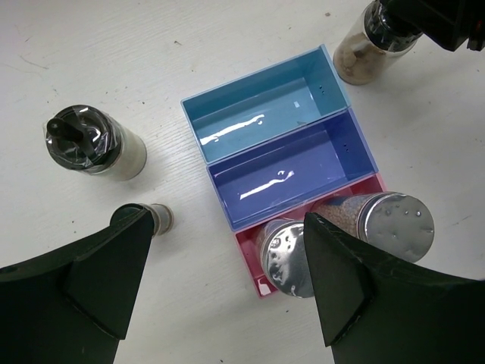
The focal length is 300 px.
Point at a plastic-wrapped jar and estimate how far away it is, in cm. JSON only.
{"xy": [380, 38], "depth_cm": 29.8}
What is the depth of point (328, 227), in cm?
11.6
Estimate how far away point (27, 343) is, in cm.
6.7
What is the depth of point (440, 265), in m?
0.383
